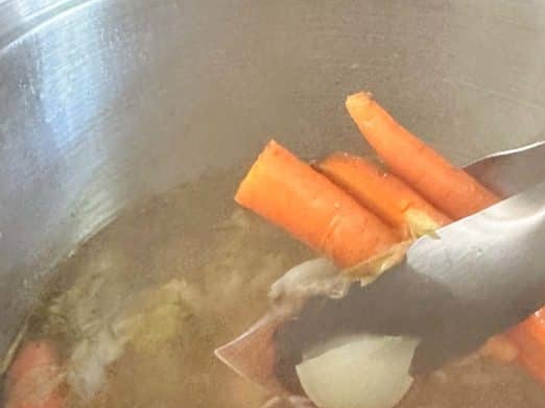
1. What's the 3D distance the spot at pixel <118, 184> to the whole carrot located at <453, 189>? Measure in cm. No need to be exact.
Roughly 14 centimetres.
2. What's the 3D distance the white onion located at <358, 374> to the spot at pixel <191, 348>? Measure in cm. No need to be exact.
Roughly 8 centimetres.
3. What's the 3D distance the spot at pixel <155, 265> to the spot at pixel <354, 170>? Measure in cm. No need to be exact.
Roughly 8 centimetres.
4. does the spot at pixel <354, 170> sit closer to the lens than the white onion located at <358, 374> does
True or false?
False.
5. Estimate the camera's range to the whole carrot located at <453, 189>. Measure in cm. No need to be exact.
48 centimetres.
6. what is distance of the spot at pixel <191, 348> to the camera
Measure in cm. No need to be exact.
Roughly 51 centimetres.
